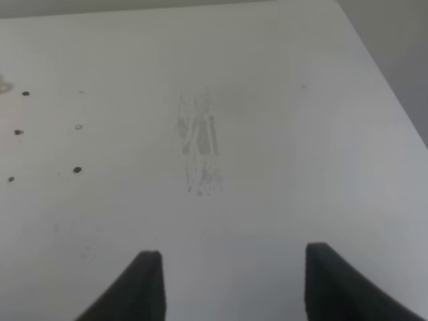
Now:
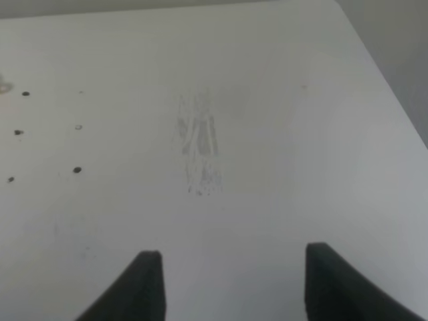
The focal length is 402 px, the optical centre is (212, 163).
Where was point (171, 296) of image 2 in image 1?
[171, 296]
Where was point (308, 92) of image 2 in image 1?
[308, 92]
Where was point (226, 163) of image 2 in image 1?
[226, 163]
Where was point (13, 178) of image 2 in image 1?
[12, 178]
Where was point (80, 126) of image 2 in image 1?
[80, 125]
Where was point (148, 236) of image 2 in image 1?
[148, 236]
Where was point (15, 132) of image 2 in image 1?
[15, 132]
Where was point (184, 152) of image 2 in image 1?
[184, 152]
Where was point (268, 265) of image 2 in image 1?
[268, 265]
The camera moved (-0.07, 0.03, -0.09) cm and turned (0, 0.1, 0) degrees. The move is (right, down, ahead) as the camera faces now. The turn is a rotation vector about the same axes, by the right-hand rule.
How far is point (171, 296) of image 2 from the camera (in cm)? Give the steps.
Match in image 1: (171, 296)
Lens distortion: small
Without the rotation = (171, 296) rotated by (0, -0.1, 0) degrees = (170, 296)
Disparity in x = 170 − 171 = -1 px, too small to triangulate
Depth ≈ 35.6 cm
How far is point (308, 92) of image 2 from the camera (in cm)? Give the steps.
Match in image 1: (308, 92)
Lens distortion: small
Without the rotation = (308, 92) rotated by (0, -0.1, 0) degrees = (307, 92)
Disparity in x = 307 − 308 = -1 px, too small to triangulate
Depth ≈ 53.3 cm
